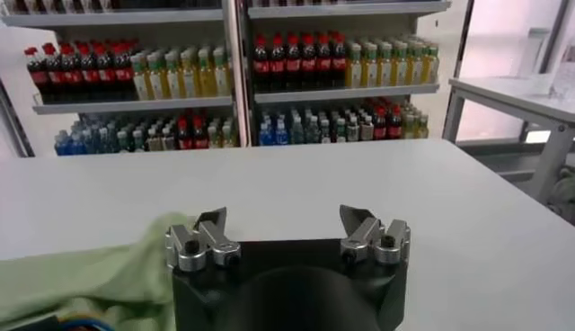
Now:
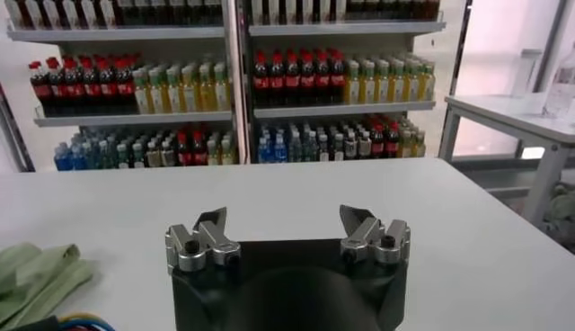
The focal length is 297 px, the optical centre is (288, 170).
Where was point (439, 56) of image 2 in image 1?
[443, 37]
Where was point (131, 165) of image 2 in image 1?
[132, 151]
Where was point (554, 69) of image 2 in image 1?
[562, 49]
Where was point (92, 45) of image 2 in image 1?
[89, 30]
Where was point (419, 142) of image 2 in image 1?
[422, 126]
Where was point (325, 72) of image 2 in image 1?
[327, 55]
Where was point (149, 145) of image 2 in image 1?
[149, 132]
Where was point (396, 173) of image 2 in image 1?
[400, 153]
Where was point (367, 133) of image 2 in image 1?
[370, 117]
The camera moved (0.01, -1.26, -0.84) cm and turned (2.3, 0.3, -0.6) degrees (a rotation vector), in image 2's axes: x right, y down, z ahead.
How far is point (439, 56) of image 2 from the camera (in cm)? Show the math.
In image 1: (443, 37)
Lens distortion: small
Without the rotation = (443, 37) rotated by (-2.3, -0.3, 0.6) degrees = (440, 53)
Parallax in y = 53 − 56 = -3 px, too small to triangulate
Estimated depth ≈ 170.1 cm
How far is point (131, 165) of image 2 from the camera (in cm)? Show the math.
In image 1: (132, 151)
Lens distortion: small
Without the rotation = (132, 151) rotated by (-2.3, -0.3, 0.6) degrees = (130, 161)
Parallax in y = 161 − 165 = -4 px, too small to triangulate
Estimated depth ≈ 146.6 cm
